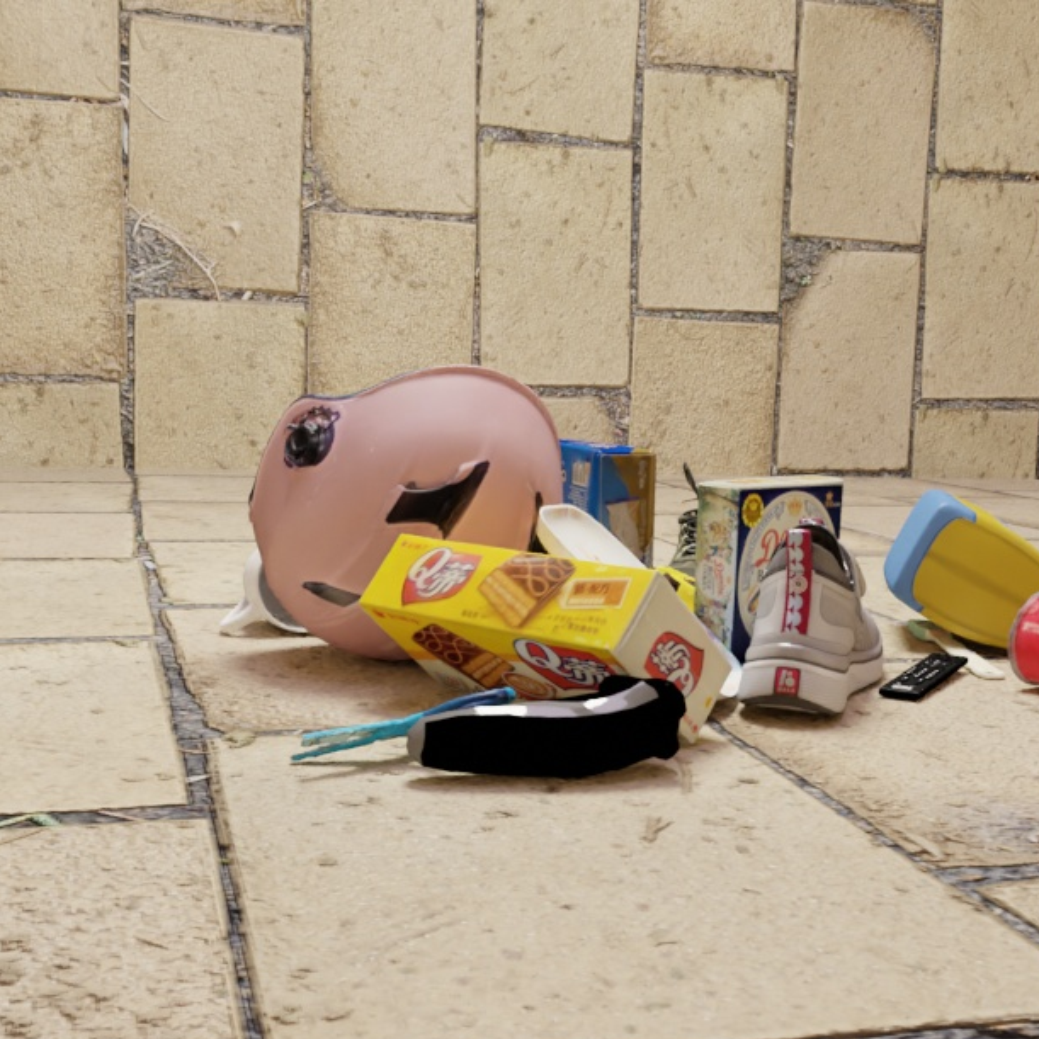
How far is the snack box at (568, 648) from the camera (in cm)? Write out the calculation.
Opposite edges: (367, 585), (735, 672)
True size parallel to the image plane ≈ 24.5 cm
Size in the image = √((735 - 367)² + (672 - 585)²) = 378 px
Focal length ≈ 1560 px
Depth = focal length · true size / size in the image = 1560 · 24.5 / 378 = 101.1 cm
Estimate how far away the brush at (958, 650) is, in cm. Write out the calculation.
Opposite edges: (906, 620), (1001, 680)
True size parallel to the image plane ≈ 9.5 cm
Size in the image = √((1001 - 906)² + (680 - 620)²) = 112 px
Depth = focal length · true size / size in the image = 1560 · 9.5 / 112 = 132.3 cm
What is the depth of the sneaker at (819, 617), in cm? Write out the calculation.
Opposite edges: (811, 519), (811, 714)
True size parallel to the image plane ≈ 14.3 cm
Size in the image = 714 - 519 = 195 px
Depth = focal length · true size / size in the image = 1560 · 14.3 / 195 = 114.4 cm
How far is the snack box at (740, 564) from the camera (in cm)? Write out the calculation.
Opposite edges: (741, 477), (741, 658)
True size parallel to the image plane ≈ 14.6 cm
Size in the image = 658 - 477 = 181 px
Depth = focal length · true size / size in the image = 1560 · 14.6 / 181 = 125.8 cm
